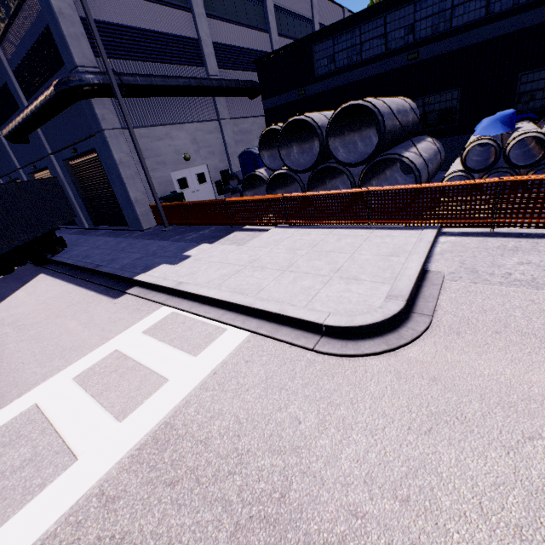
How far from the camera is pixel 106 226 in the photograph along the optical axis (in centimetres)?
1895

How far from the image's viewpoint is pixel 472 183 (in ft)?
21.5

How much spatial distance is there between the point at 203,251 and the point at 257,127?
16740mm

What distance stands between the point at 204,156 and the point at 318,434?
1849cm

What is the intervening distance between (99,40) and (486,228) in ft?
50.8

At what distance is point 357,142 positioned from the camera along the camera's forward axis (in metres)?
11.5

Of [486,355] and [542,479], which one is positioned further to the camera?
[486,355]

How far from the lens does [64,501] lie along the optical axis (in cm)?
304

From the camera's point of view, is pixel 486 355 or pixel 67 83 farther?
pixel 67 83

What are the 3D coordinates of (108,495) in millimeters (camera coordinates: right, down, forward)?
(-1812, 2461, 3012)

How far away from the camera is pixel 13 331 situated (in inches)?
283

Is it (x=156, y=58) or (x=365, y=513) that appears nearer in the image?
(x=365, y=513)

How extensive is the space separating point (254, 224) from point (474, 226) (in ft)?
23.9

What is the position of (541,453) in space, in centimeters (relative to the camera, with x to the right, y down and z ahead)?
(256, 172, 259)

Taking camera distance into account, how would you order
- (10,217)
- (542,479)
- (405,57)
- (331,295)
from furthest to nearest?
(405,57) > (10,217) > (331,295) > (542,479)

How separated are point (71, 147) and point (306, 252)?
659 inches

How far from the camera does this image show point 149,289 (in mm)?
7805

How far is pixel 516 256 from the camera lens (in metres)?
5.52

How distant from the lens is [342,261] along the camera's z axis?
652cm

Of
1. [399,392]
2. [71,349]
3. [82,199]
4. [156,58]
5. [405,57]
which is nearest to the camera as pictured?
[399,392]

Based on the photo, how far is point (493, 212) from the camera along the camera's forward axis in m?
6.57

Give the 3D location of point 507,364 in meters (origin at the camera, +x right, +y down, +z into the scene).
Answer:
(3.03, 1.18, 3.52)

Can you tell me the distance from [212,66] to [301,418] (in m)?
21.2
